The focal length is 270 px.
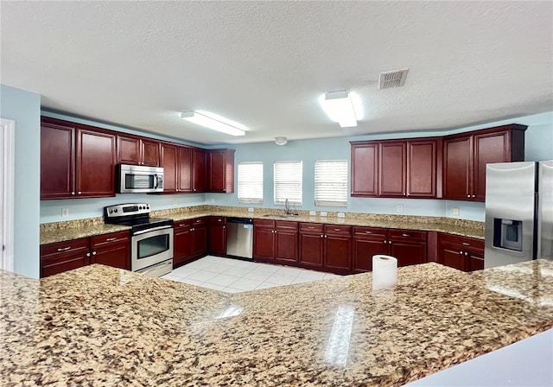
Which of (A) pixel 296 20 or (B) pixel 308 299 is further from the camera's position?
(A) pixel 296 20

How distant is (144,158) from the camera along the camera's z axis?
14.8 ft

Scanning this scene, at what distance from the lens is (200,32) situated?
63.4 inches

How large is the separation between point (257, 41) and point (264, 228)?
380 cm

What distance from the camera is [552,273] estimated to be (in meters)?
1.20

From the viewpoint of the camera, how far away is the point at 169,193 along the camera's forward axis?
524 cm

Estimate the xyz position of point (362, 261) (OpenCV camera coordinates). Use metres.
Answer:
(1.41, 1.11, 4.36)

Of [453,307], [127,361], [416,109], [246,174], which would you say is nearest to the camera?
[127,361]

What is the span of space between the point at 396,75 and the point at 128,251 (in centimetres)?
398

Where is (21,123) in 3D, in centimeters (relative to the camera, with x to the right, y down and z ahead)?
(-243, -67, 253)

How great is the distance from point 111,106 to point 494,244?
4830 millimetres

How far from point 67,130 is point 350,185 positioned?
4432 millimetres

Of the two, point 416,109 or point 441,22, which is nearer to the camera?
point 441,22

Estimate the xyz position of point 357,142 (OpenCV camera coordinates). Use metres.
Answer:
(1.44, -0.90, 4.74)

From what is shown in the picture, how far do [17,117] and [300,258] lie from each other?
13.7 ft

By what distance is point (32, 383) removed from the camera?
52 cm

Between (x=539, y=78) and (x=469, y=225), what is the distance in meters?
2.56

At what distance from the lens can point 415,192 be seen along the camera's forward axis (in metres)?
4.38

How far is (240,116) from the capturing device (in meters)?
3.54

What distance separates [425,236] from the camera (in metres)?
4.02

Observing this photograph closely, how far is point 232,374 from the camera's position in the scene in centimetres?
53

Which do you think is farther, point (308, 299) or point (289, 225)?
point (289, 225)

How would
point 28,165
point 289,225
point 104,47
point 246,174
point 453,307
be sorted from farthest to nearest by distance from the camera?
point 246,174
point 289,225
point 28,165
point 104,47
point 453,307
